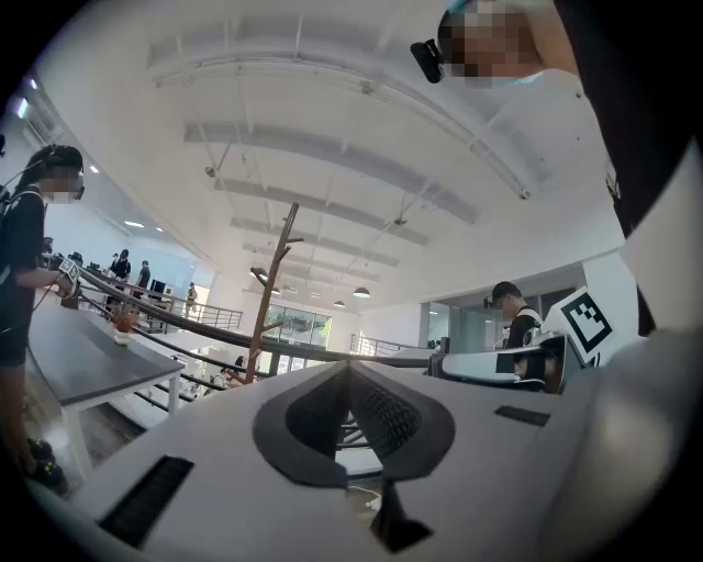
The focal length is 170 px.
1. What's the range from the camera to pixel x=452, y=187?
Close to 2505 millimeters.
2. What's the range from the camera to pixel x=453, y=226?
Close to 3493 millimeters.
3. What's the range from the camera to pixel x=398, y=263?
Close to 5490 millimeters.
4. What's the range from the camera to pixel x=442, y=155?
Close to 1999 millimeters.
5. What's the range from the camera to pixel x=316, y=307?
Close to 7284 millimeters.
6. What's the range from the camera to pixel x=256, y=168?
Close to 2701 millimeters.
